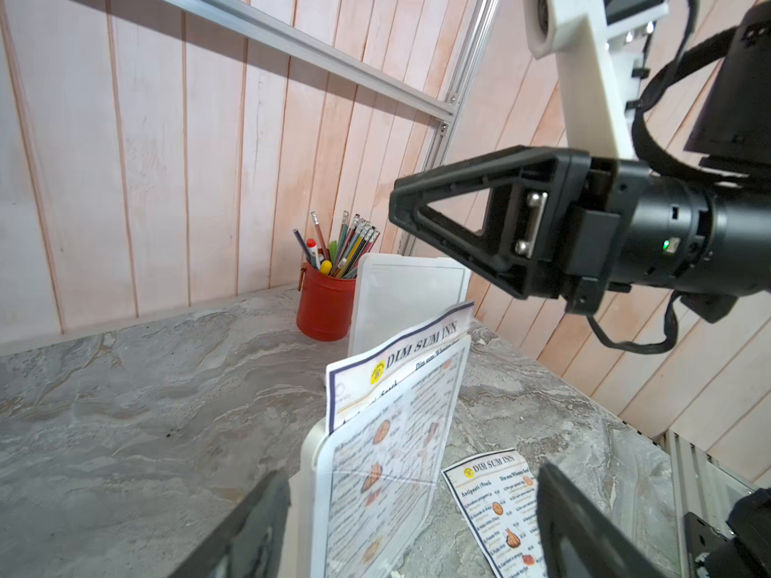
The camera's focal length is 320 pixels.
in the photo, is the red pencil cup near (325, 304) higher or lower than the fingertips Higher.
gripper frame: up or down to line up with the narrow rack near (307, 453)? Down.
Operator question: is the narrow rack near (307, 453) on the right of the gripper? No.
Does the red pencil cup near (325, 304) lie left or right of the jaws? Left.
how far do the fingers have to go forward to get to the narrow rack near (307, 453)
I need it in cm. About 4.3 cm.
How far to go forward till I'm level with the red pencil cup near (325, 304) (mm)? About 383 mm.
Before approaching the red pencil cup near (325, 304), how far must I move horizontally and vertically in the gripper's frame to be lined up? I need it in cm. Left: 13.6 cm, down: 15.2 cm.
